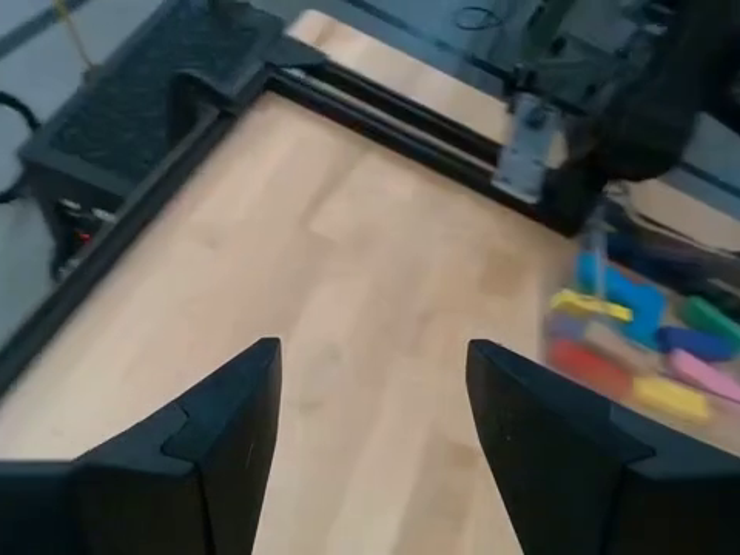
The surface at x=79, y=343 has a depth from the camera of 36.9 cm.
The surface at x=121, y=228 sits 41.9 cm from the camera.
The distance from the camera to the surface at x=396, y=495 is 38.7 cm.
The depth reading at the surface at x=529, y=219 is 59.2 cm.
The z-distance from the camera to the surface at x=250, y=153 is 51.8 cm.
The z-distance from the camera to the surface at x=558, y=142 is 64.7 cm.
